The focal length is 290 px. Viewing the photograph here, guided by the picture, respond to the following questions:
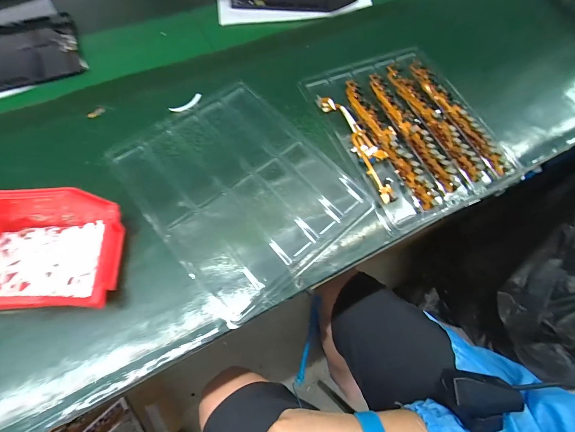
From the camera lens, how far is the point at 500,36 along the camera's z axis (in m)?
0.784

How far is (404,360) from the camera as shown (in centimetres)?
46.0

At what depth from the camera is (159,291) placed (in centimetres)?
30.6

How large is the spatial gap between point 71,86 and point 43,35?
5.63 inches

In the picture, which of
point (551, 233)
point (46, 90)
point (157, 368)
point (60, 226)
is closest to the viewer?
point (157, 368)

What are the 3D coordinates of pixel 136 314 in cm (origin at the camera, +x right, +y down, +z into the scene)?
(-15.6, 10.2, 29.7)

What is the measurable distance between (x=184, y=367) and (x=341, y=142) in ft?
2.683

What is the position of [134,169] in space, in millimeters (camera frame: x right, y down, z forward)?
(-192, -59, 360)

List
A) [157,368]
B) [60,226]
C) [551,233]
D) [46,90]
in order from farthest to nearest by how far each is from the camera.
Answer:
[551,233] → [46,90] → [60,226] → [157,368]

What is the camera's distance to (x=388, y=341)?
47.9 cm

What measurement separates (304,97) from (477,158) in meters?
0.260

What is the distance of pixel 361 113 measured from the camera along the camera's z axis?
41.6cm

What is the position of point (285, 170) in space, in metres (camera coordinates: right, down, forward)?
(-0.003, -0.060, 0.378)

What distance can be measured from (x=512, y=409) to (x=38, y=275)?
0.489 meters

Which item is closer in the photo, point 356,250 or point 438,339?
point 356,250

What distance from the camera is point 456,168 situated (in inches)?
15.35

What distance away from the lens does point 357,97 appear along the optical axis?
435 millimetres

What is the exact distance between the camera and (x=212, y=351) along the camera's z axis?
0.915 meters

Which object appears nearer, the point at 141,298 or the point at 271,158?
the point at 141,298

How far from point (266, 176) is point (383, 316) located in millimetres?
320

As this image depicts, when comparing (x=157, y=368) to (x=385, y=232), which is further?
(x=385, y=232)

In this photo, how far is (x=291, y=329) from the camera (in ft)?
3.104

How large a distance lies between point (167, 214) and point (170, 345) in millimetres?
142
